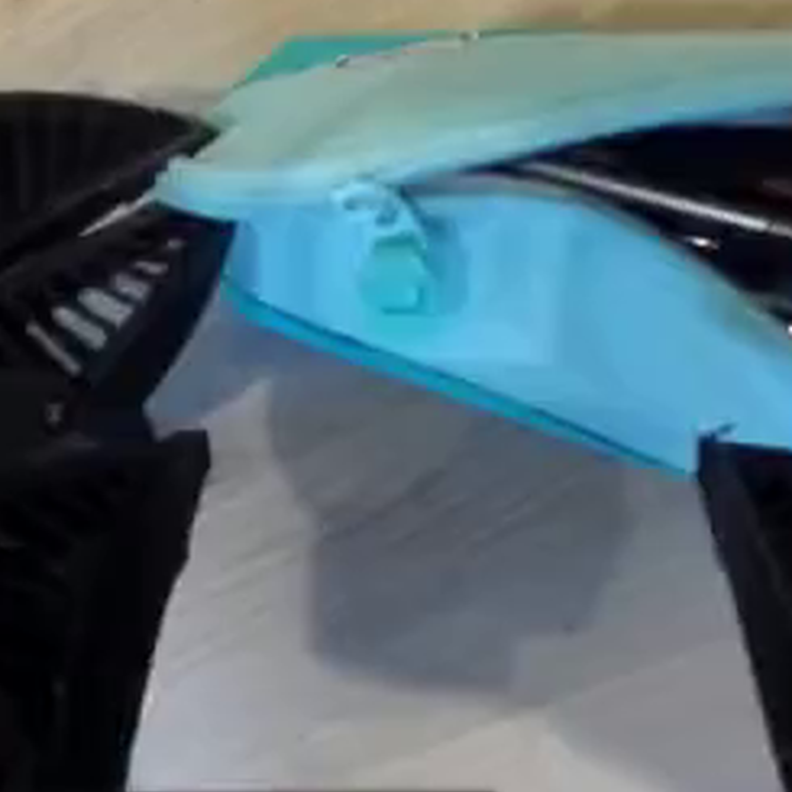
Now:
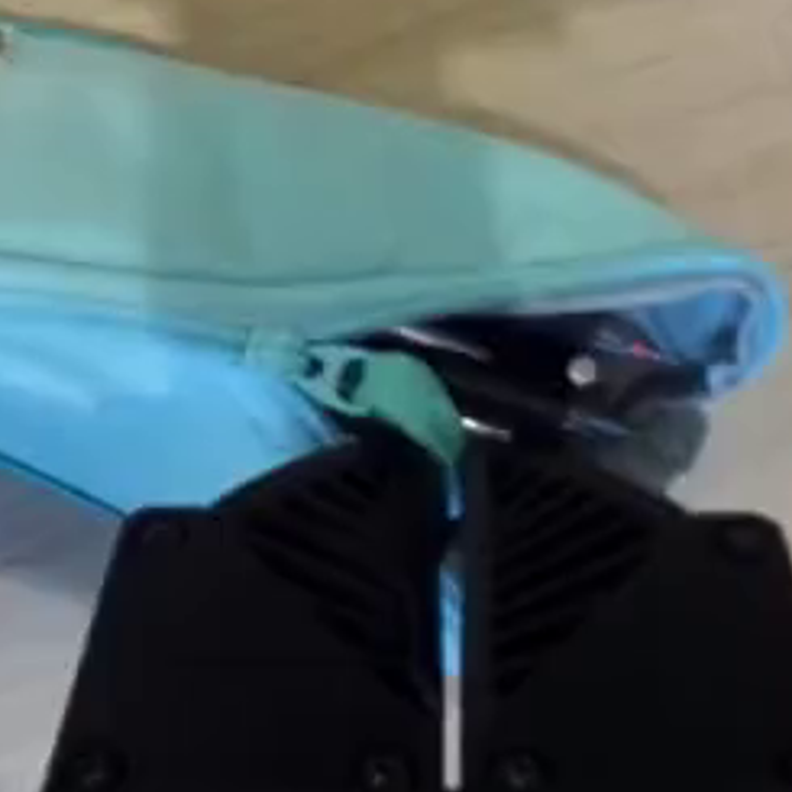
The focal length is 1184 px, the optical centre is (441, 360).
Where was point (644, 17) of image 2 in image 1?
out of view
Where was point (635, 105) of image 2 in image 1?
out of view
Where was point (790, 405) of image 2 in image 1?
out of view
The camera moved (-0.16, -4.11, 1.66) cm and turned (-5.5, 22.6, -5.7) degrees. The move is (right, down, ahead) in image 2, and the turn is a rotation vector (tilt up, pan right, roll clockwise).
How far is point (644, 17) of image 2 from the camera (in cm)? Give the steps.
Same point in image 1: out of view, so can't triangulate
Depth ≈ 29.1 cm
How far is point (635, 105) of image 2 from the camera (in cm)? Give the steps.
Same point in image 1: out of view, so can't triangulate
Depth ≈ 29.5 cm
